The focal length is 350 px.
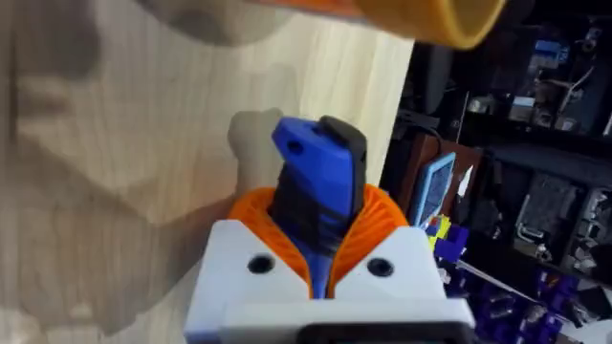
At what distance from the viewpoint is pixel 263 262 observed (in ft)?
0.402
